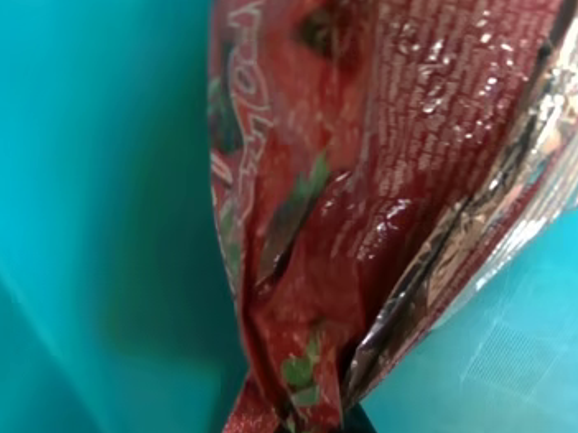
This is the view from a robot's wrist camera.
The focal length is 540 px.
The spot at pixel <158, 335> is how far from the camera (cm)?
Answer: 11.0 cm
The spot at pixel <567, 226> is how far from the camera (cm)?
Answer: 8.7 cm
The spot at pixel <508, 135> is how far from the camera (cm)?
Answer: 7.1 cm
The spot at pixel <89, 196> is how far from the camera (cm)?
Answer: 10.3 cm
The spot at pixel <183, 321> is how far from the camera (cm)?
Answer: 10.8 cm
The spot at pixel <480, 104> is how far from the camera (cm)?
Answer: 7.1 cm
